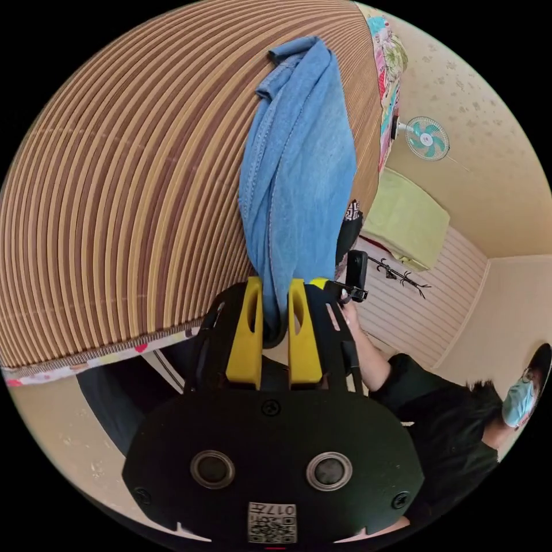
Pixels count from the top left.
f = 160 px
- Is the distance from the camera to the point at (226, 282) smaller than the distance from the camera to the point at (374, 269)? True or false?
- true
- Under 3 m from the camera, the point at (371, 284)? True or false?
- true
- What is the distance between the camera and the point at (398, 194)?
- 1.51 m
- Tell me which of the point at (389, 228) and the point at (365, 309) sits nearer to the lens.
- the point at (389, 228)
